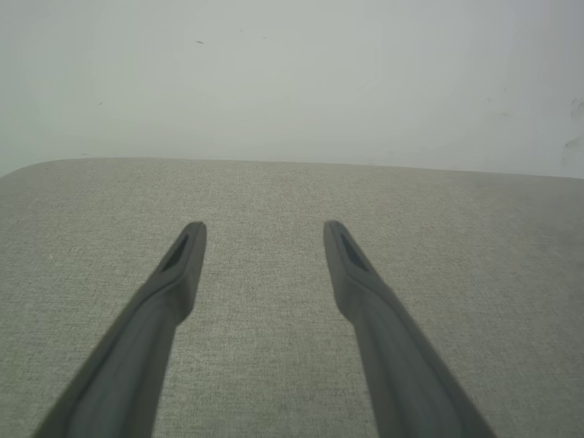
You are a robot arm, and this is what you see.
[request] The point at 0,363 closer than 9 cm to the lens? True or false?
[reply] False.
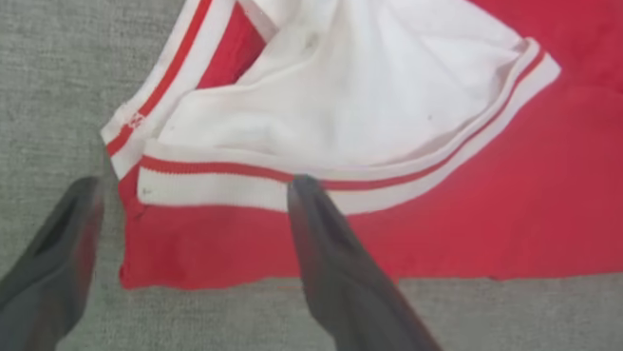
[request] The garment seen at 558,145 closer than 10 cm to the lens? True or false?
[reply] False.
